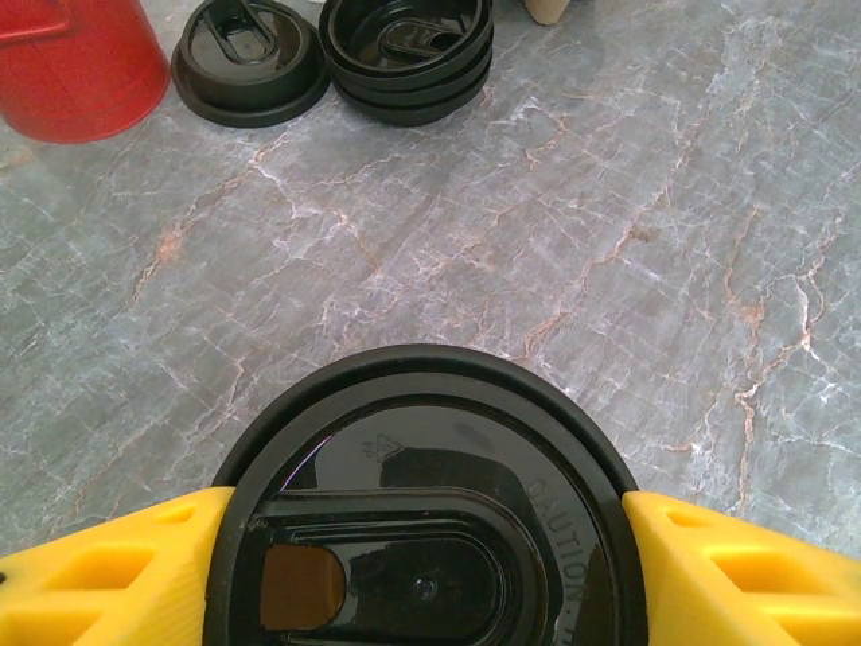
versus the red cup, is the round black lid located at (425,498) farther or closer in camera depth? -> Closer.
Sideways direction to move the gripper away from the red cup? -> Right.
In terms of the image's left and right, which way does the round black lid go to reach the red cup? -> Left.
